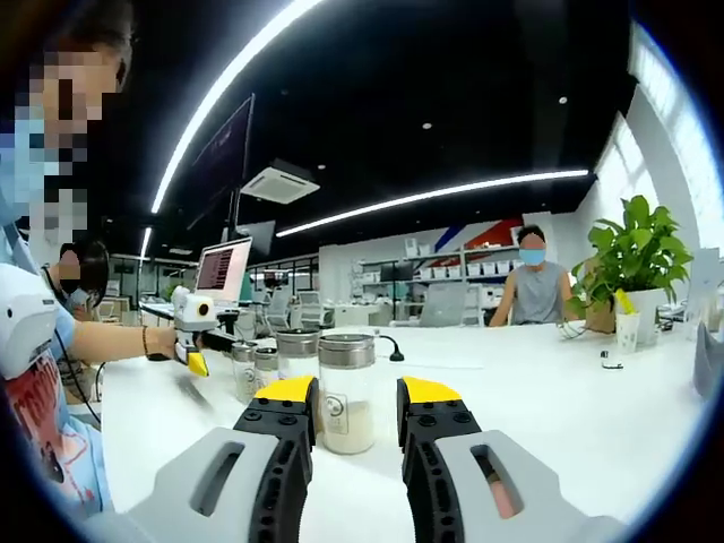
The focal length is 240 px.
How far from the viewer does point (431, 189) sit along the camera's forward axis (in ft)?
12.205

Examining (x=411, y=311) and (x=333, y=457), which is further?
(x=411, y=311)

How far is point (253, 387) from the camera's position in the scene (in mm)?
301

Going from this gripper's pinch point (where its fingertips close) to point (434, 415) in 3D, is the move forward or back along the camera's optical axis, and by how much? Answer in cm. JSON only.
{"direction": "back", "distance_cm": 5.4}

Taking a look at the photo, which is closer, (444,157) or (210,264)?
(210,264)

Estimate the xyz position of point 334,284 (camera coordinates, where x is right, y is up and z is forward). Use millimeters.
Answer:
(-594, -318, 5404)

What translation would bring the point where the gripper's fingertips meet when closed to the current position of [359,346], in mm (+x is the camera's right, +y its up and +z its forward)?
(-12, -12, 75)

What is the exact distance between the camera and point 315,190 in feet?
12.227

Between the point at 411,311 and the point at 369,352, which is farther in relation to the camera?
the point at 411,311

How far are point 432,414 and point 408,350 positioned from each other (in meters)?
0.636

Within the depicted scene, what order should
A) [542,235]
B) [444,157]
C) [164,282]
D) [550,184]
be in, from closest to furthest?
[542,235] < [444,157] < [550,184] < [164,282]

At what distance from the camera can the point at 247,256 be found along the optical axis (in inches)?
29.08

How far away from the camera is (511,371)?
1.209 ft

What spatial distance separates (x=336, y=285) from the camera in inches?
212.72

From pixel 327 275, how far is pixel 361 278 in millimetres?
781

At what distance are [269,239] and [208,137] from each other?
165.1 cm

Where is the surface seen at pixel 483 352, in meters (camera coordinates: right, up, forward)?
(0.328, -0.218, 0.548)

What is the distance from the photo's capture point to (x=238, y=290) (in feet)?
2.310

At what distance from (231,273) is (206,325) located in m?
0.427

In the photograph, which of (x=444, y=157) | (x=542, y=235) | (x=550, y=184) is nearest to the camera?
(x=542, y=235)

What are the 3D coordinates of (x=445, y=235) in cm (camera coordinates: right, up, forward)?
(200.7, 82.2, 537.5)

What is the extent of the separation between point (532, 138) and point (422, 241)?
3.693 m

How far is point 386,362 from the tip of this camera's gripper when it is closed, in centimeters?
45.6

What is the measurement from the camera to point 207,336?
1.192 feet

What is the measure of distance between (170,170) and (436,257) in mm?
5352

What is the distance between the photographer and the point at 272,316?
312.9 centimetres

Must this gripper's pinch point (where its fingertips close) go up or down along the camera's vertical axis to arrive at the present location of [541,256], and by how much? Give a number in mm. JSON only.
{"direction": "up", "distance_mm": 149}
